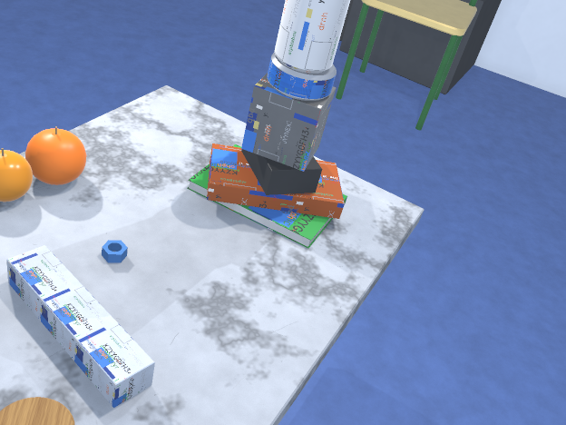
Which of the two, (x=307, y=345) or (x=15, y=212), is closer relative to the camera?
(x=307, y=345)

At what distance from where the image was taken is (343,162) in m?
2.386

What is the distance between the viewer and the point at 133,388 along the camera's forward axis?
0.596 m

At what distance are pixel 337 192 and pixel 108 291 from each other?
0.348 metres

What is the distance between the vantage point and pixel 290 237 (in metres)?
0.849

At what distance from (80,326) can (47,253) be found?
11.1 centimetres

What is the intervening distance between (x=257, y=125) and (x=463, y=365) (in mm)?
1129

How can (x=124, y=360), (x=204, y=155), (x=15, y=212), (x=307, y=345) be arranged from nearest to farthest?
(x=124, y=360), (x=307, y=345), (x=15, y=212), (x=204, y=155)

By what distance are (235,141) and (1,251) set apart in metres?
0.421

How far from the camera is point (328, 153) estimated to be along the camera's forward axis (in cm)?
241.7

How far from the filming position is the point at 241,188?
0.845 metres

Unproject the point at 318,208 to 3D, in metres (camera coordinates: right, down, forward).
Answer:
(0.050, -0.006, 0.871)

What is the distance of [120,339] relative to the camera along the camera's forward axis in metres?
0.610

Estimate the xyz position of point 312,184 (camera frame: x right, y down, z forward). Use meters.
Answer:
(0.040, -0.038, 0.861)

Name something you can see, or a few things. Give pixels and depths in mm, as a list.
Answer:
- jar (314, 13): 718 mm
- box (285, 125): 805 mm
- nut (114, 251): 759 mm

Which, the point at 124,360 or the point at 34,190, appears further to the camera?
the point at 34,190

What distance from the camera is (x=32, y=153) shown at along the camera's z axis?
79.3 cm

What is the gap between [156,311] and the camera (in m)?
0.698
